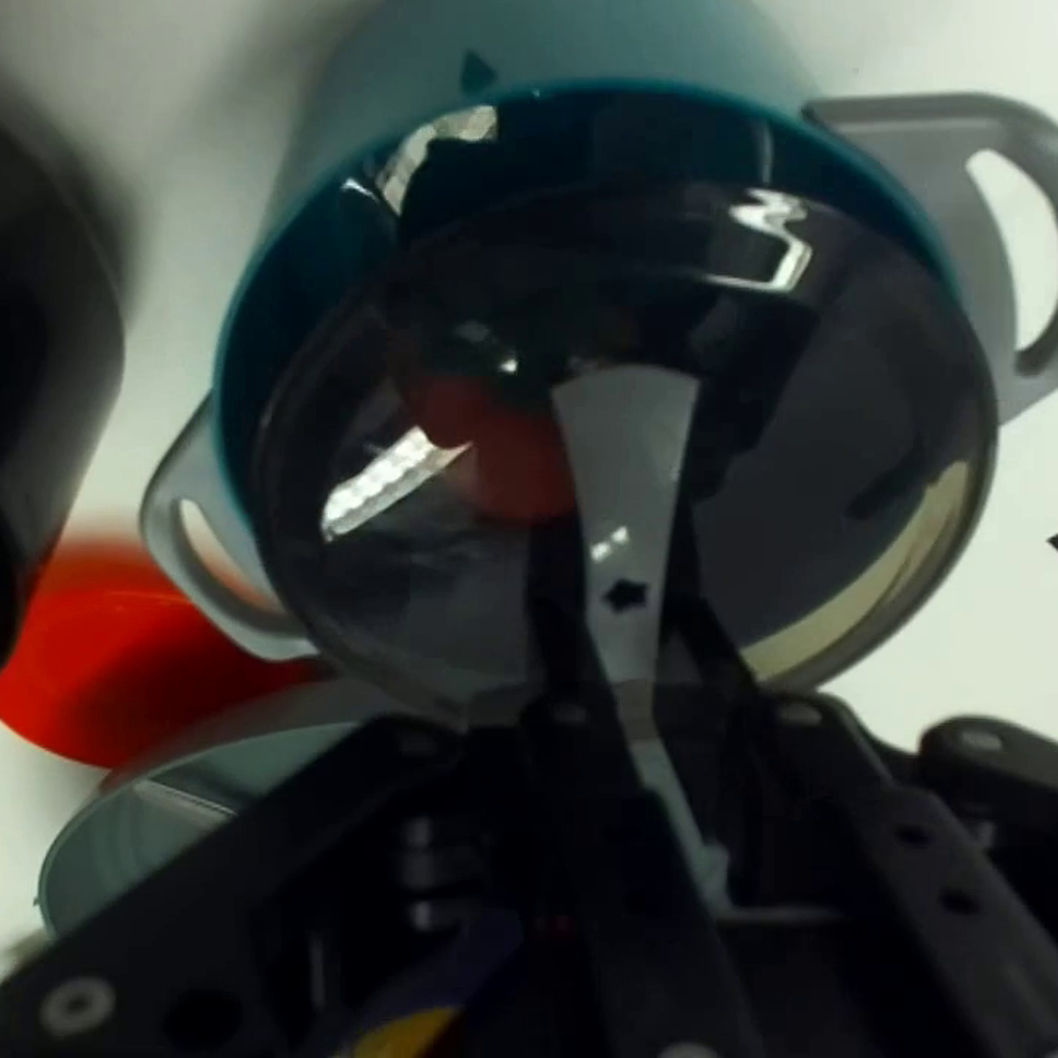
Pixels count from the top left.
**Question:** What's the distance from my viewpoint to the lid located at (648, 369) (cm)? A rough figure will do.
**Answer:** The lid located at (648, 369) is at a depth of 15 centimetres.

